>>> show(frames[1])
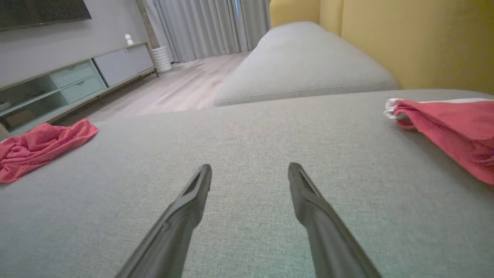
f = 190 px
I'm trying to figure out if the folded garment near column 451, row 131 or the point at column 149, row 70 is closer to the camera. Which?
The folded garment near column 451, row 131.
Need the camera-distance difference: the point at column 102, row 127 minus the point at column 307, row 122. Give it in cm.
Approx. 16.6 cm.
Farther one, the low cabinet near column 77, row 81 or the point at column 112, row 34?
The point at column 112, row 34.
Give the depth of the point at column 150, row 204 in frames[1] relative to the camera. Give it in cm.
Approx. 21.0 cm.
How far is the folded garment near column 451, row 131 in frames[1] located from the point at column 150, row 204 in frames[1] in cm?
Approx. 30.9 cm.
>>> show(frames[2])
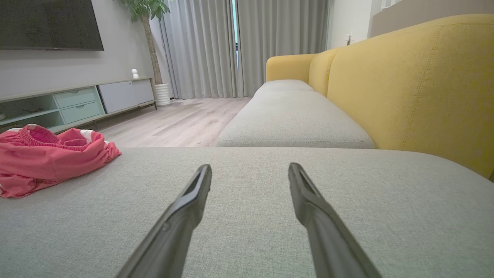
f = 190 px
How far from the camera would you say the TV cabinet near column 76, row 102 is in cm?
Approx. 186.7 cm.
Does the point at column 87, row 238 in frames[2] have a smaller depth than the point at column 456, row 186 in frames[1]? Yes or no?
No.
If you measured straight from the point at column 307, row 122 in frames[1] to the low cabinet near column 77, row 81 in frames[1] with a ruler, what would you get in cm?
Approx. 243.4 cm.
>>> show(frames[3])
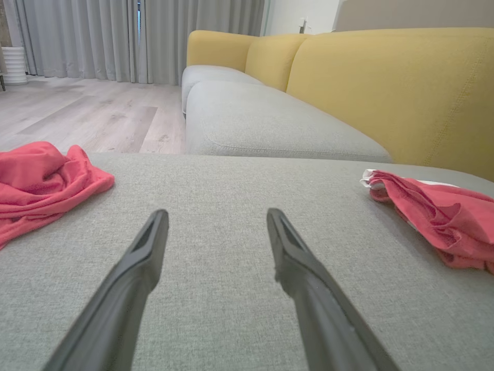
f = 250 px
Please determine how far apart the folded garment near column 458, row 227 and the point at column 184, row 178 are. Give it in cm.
Approx. 29.1 cm.
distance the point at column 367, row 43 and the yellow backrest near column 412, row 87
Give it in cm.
Approx. 33.9 cm.
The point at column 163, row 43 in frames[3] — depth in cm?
Approx. 321.9 cm.
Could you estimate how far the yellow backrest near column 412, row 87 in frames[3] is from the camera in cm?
Approx. 77.4 cm.
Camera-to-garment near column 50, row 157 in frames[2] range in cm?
Approx. 32.8 cm.
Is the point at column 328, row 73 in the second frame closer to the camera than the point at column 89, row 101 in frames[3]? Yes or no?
Yes.
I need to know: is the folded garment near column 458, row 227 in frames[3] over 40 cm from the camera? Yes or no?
No.
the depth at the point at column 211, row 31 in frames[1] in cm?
Approx. 337.8 cm.
